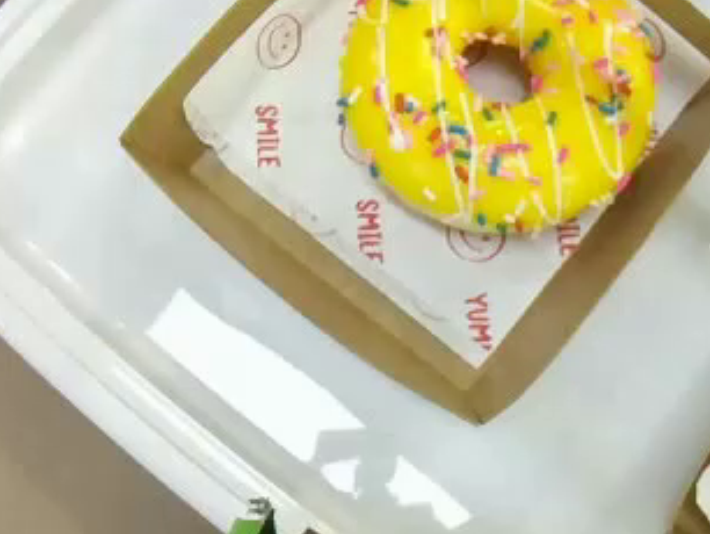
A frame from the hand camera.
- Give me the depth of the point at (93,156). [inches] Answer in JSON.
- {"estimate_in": 10.1}
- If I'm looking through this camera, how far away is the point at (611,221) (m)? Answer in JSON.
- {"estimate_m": 0.242}
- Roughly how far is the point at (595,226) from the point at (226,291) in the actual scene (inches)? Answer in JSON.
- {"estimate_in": 4.4}
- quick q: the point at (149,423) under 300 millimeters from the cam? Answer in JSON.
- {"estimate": true}
